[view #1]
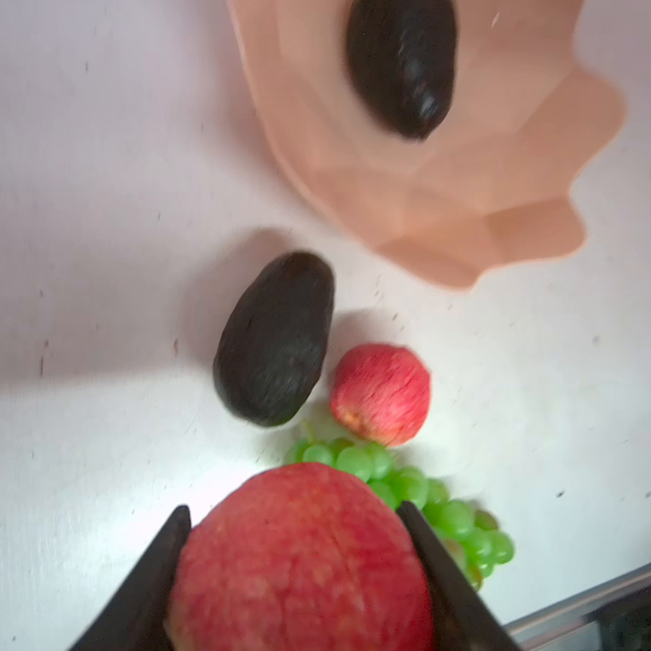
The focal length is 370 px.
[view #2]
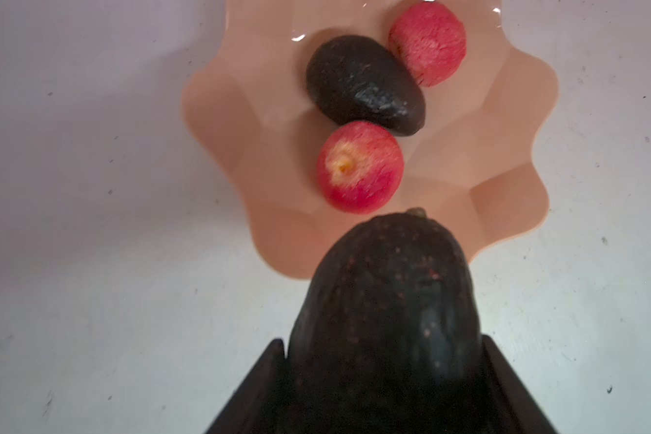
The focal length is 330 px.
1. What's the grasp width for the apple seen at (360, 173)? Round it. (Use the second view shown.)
2 in.
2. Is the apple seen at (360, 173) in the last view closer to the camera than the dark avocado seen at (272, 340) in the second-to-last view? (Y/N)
N.
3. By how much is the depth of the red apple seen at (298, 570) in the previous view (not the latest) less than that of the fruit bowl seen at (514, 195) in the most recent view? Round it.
7 in.
